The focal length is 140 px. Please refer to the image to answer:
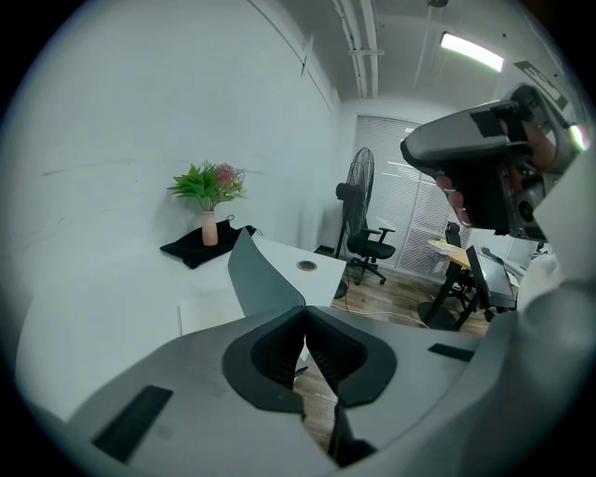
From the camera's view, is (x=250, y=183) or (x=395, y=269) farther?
(x=395, y=269)

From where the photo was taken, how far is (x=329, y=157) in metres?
1.751

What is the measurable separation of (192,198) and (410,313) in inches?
74.93

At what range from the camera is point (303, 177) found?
1257 millimetres

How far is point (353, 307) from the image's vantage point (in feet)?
3.901

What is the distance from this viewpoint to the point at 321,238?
2309 millimetres

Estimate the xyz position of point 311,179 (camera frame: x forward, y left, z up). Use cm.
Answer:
(143.6, -12.2, 62.6)

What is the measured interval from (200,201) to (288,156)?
0.769 metres

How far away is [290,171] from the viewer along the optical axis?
1.041 m

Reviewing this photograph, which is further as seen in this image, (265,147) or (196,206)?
(265,147)

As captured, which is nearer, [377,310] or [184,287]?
[184,287]

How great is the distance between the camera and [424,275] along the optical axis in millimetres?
1773

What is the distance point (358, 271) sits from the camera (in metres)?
1.809

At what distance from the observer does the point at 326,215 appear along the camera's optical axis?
7.208 ft

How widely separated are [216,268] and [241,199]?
0.460 metres

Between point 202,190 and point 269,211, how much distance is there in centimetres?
55.8

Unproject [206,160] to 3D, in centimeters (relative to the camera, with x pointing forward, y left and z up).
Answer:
(46.4, 37.8, 31.2)
